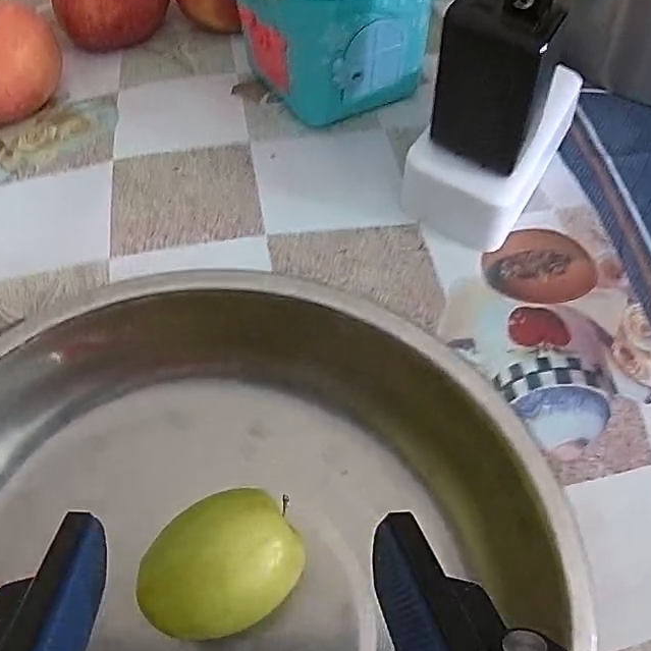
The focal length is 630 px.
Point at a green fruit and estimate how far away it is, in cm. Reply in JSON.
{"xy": [220, 561], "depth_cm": 16.5}
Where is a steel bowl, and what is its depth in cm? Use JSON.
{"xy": [529, 483], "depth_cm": 16.3}
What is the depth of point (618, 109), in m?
0.273
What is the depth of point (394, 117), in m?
0.281
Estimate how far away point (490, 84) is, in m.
0.186
